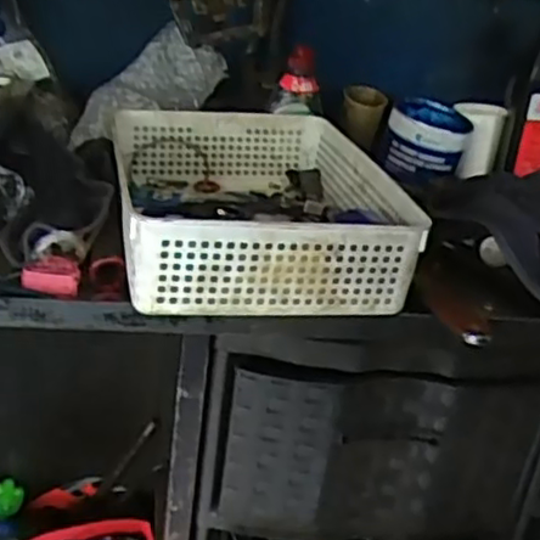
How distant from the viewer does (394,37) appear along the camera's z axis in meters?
1.010

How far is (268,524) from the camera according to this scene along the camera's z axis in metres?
0.774

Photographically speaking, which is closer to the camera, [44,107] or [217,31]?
[217,31]

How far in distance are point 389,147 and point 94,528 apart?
0.710 metres

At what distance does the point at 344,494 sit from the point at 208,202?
1.045ft

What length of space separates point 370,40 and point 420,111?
12.3 centimetres

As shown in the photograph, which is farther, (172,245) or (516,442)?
(516,442)

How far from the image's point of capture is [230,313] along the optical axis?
61.7cm

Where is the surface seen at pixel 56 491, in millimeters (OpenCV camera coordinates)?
(-354, 366, 1300)

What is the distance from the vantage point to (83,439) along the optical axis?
4.345ft

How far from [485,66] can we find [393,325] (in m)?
0.543

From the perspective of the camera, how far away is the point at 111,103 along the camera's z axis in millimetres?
832

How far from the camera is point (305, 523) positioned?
0.767 meters

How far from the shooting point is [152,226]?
0.562 metres

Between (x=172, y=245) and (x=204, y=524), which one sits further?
(x=204, y=524)

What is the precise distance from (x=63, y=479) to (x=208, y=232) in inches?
34.56

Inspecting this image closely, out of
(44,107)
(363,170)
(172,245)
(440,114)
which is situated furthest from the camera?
(440,114)

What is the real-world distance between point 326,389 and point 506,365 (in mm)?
167

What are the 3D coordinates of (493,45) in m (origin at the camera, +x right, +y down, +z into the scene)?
(0.304, -0.305, 1.030)

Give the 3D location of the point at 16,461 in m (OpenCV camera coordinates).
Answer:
(-0.411, 0.309, 1.269)

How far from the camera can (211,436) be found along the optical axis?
720 mm

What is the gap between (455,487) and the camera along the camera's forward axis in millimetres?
778

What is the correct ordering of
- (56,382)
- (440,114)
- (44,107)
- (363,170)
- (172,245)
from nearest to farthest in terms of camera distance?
1. (172,245)
2. (363,170)
3. (44,107)
4. (440,114)
5. (56,382)
